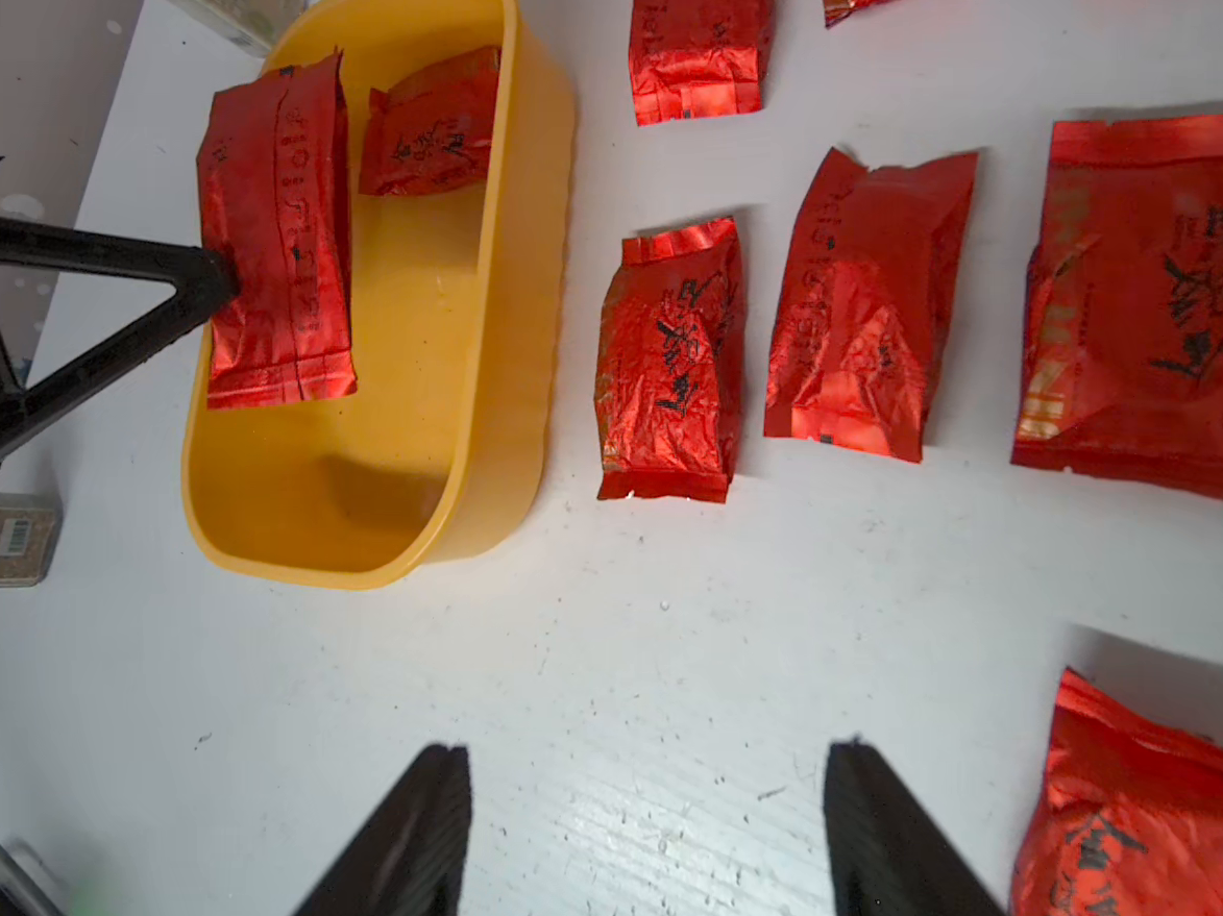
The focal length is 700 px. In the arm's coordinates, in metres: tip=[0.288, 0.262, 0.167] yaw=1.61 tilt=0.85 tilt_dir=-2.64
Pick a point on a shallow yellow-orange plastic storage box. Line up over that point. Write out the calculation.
Shallow yellow-orange plastic storage box: pixel (335, 492)
Where the gripper would land: (857, 670)
Error right in the picture ≈ -0.246 m
Error up in the picture ≈ 0.065 m
Picture right, in the arm's axes = (cos(yaw), sin(yaw)) = (cos(1.61), sin(1.61)) = (-0.039, 0.999)
Picture up, in the arm's axes = (-sin(yaw), cos(yaw)) = (-0.999, -0.039)
Move = error right × picture right + error up × picture up = -0.246 × (-0.039, 0.999) + 0.065 × (-0.999, -0.039) = (-0.055, -0.248) m
Target = tip + move = (0.288, 0.262) + (-0.055, -0.248) = (0.233, 0.014) m
Length of the move = √((-0.055)² + (-0.248)²) = 0.254 m
Lined up already (within 0.02 m)? 0.254 ≥ 0.02, so no
